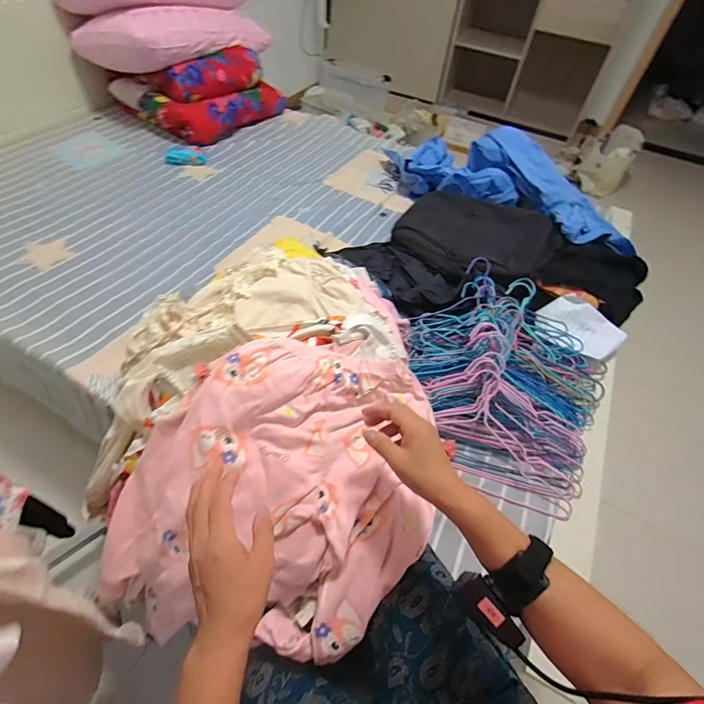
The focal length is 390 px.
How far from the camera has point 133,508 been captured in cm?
54.5

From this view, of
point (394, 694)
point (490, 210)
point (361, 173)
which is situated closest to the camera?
point (394, 694)

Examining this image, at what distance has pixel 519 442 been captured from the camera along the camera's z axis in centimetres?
78.7

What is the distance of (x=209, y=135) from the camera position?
5.033ft

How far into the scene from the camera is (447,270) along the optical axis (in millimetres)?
1088

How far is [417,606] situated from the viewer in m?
0.484

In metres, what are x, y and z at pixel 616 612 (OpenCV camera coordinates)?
(0.238, 0.233, 0.353)

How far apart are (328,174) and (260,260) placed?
3.299 ft

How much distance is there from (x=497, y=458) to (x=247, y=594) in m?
0.620

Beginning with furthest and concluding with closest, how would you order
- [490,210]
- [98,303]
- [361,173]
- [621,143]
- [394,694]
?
[621,143] → [361,173] → [490,210] → [98,303] → [394,694]

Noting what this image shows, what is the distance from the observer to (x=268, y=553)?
0.369 m

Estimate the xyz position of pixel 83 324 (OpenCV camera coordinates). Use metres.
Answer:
(-0.656, -0.066, 0.961)

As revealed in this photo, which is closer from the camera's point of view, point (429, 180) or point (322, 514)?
point (322, 514)

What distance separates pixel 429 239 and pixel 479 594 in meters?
0.985

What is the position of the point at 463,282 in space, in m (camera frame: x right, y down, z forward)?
(0.285, -0.177, 1.009)

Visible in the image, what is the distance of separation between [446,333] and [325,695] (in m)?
0.713

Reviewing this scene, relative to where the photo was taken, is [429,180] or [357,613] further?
[429,180]

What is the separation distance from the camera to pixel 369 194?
56.98 inches

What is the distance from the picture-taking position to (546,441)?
0.804 m

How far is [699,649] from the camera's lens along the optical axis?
118.7cm

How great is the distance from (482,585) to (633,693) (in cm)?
12.7

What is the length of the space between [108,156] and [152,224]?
18.53 inches

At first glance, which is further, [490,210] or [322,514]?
[490,210]
